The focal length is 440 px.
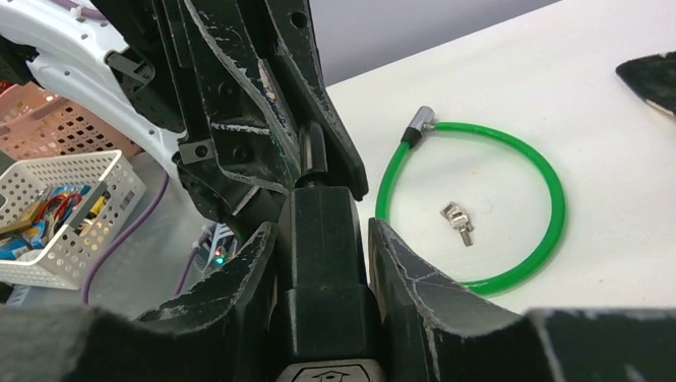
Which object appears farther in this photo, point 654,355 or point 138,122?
point 138,122

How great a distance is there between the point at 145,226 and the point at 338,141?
585 mm

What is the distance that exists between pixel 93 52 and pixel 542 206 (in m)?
0.410

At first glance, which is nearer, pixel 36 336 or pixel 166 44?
pixel 36 336

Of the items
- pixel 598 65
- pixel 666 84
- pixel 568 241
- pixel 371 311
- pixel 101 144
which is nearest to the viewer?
pixel 371 311

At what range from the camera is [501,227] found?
416 mm

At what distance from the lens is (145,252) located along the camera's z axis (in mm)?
615

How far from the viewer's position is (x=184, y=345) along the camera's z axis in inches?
1.81

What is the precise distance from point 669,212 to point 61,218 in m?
0.797

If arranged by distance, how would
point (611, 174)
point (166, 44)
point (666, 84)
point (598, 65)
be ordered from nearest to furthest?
point (166, 44) → point (611, 174) → point (666, 84) → point (598, 65)

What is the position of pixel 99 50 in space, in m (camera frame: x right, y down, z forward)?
(-0.186, -0.110, 0.335)

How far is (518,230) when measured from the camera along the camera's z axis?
1.336 feet

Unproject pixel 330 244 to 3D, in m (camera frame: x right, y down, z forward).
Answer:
(-0.002, 0.013, 0.109)

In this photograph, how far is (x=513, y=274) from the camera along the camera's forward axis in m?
0.371

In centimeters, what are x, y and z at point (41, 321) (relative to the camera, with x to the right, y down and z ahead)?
(-2.3, 1.0, 3.4)

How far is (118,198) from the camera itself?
0.665 metres

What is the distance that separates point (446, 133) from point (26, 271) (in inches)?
22.97

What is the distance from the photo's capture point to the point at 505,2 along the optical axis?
658 mm

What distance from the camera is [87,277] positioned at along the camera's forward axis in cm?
61.9

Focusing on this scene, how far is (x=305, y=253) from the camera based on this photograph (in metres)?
0.107

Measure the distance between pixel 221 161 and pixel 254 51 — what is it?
57 mm

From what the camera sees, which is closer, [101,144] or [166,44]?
[166,44]

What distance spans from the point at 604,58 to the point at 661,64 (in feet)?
0.213
